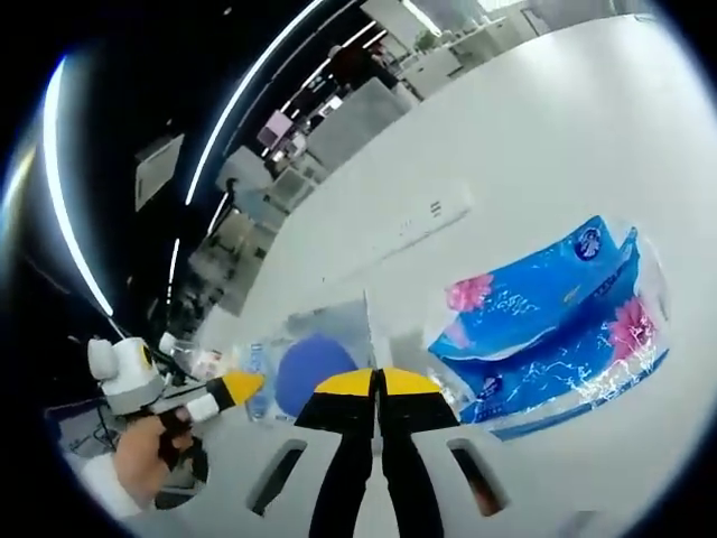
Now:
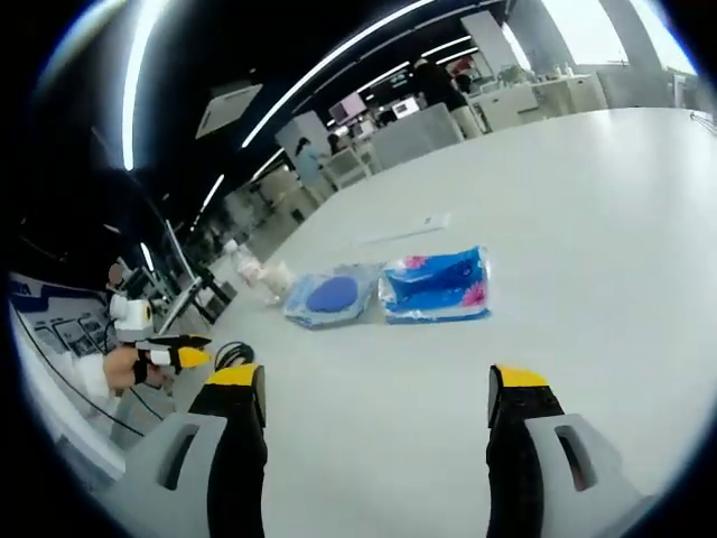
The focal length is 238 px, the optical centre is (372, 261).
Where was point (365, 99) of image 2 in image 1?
[291, 117]
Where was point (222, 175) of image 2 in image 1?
[177, 239]
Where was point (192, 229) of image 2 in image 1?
[168, 302]
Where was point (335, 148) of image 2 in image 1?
[275, 173]
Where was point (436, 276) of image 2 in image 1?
[558, 325]
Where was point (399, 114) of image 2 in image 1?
[327, 115]
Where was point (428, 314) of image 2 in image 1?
[559, 406]
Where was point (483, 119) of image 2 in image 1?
[413, 92]
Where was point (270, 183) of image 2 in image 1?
[226, 231]
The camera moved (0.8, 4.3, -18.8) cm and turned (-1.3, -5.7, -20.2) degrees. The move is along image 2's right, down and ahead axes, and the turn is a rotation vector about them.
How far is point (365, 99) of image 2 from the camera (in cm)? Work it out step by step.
In image 1: (291, 117)
Lens distortion: too large to triangulate
Estimated depth ≈ 302.4 cm
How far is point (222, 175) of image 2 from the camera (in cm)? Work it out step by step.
In image 1: (177, 239)
Lens distortion: too large to triangulate
Estimated depth ≈ 442.9 cm
